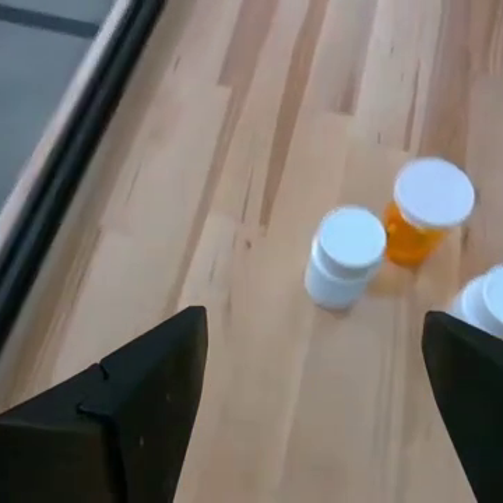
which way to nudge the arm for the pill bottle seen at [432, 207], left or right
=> right
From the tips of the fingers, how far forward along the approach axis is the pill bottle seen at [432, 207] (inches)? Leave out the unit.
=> 6
